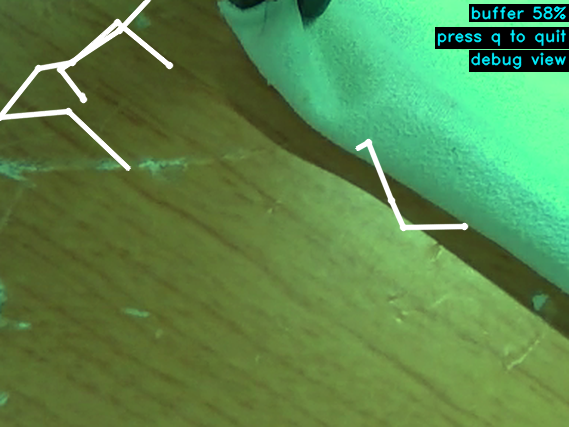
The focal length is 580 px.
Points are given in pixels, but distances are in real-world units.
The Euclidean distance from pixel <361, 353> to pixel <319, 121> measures 35 mm.
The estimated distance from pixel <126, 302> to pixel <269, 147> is 31 mm.
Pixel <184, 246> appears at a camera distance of 82 mm.
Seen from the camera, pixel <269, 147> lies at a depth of 88 mm.
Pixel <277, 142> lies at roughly 89 mm from the camera.
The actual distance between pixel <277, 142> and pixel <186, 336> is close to 32 mm.
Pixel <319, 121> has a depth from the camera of 88 mm.
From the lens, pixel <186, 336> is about 79 mm away.
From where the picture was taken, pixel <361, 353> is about 83 mm away.
